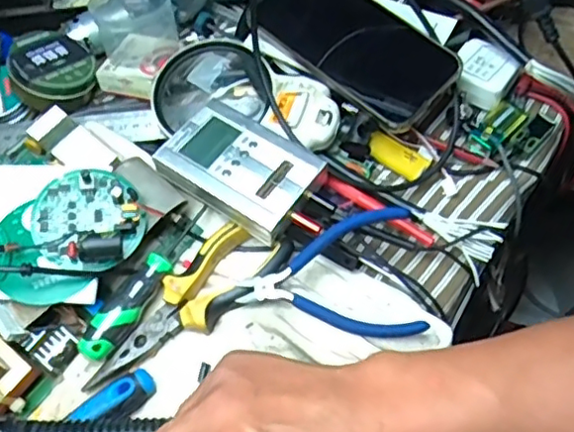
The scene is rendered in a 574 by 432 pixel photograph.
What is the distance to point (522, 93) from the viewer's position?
0.499 metres

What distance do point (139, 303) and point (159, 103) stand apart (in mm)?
166

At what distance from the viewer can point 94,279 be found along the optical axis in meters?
0.392

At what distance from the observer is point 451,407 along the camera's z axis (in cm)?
30.8

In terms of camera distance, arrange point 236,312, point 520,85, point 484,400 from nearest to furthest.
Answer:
point 484,400 → point 236,312 → point 520,85

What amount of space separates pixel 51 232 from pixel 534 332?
297 mm

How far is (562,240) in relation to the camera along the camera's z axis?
82.1 centimetres

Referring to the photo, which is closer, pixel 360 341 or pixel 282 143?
pixel 360 341

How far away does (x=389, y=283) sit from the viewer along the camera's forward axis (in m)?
0.429

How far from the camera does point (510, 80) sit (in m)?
0.476

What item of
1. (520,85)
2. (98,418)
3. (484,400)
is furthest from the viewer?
(520,85)

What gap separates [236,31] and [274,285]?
238 millimetres

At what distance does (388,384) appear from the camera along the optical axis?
0.318 metres

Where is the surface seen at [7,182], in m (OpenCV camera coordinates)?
(-0.193, -0.023, 0.423)

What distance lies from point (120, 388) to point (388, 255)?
0.662 feet

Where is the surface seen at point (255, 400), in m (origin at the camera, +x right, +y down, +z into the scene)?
(-0.015, 0.090, 0.300)

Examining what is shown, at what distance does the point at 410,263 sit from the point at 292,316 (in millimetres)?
103

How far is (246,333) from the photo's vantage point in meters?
0.400

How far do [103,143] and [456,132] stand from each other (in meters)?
0.271

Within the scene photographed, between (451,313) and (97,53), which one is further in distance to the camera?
(97,53)

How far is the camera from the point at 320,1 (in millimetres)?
523

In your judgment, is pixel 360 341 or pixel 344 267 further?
pixel 344 267

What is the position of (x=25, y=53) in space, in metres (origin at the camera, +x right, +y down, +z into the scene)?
(-0.207, -0.129, 0.484)
